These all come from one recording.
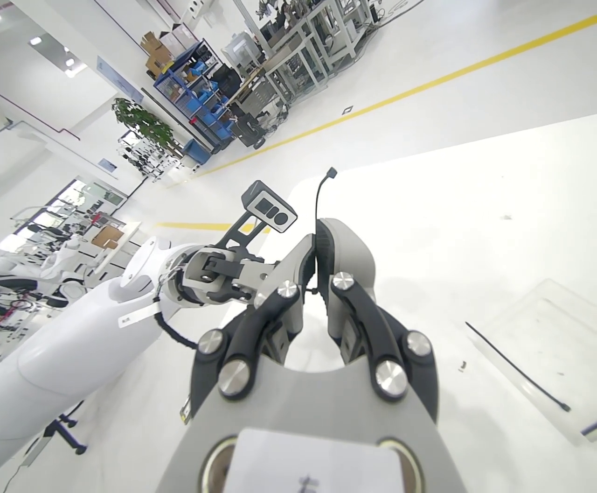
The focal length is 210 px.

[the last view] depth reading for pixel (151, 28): 3.75 m.
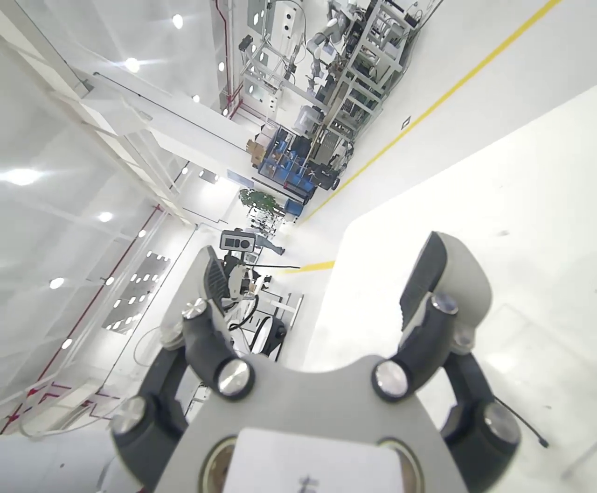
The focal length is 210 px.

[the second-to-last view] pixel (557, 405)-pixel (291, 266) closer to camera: Pixel (291, 266).
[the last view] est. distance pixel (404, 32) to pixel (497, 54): 2.59 m.
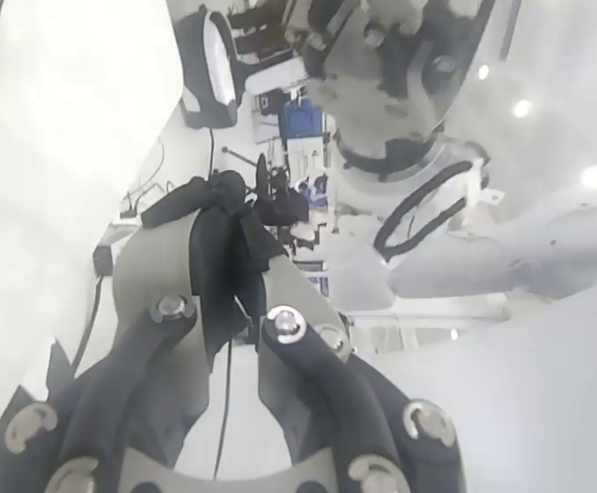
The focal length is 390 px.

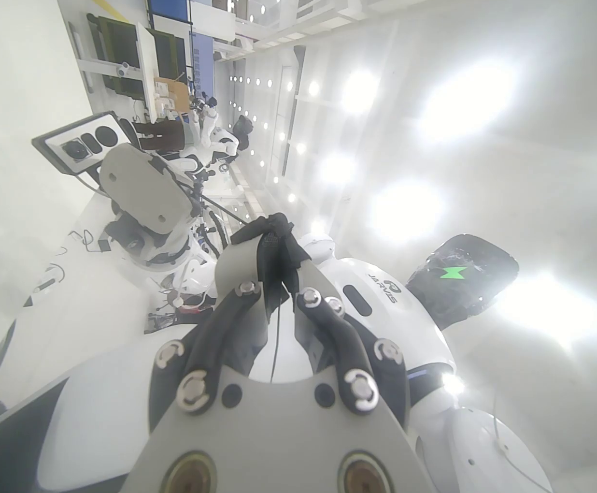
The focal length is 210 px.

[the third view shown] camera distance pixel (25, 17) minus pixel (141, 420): 0.21 m.
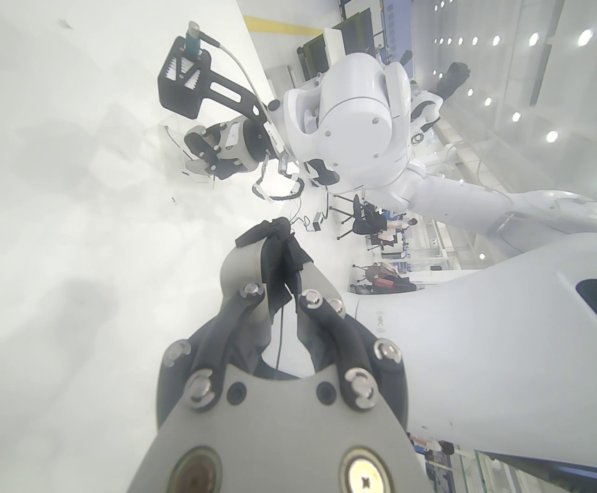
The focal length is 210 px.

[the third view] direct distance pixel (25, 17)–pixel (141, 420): 0.36 m.
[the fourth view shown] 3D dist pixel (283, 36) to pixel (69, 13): 4.86 m.
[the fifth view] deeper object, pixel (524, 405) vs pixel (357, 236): Pixel (357, 236).
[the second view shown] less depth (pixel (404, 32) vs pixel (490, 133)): Pixel (490, 133).
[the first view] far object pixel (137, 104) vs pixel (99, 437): Pixel (137, 104).
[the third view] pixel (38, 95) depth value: 0.29 m.
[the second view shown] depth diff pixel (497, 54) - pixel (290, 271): -2.64 m.
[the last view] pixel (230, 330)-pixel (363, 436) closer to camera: Pixel (363, 436).
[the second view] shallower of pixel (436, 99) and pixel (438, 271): Pixel (438, 271).
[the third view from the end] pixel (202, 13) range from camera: 2.01 m.
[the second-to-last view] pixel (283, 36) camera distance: 4.98 m.
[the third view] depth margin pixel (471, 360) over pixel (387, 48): 0.18 m.
